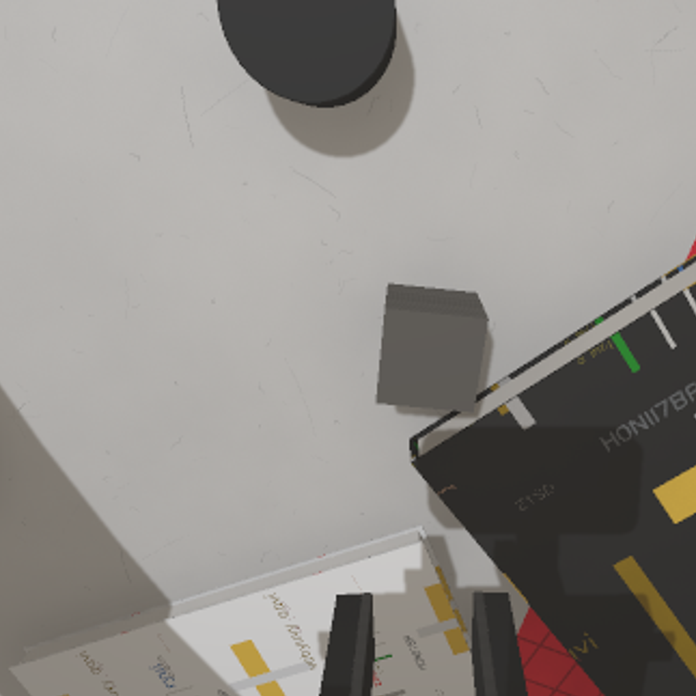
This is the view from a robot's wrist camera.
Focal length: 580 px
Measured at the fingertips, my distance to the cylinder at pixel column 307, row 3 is 15 cm.
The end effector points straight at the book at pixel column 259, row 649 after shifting 7 cm to the left and 11 cm down.
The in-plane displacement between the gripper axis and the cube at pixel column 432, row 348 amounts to 0 cm to the right and 3 cm up.
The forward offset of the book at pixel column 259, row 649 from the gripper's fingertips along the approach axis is 9 cm.
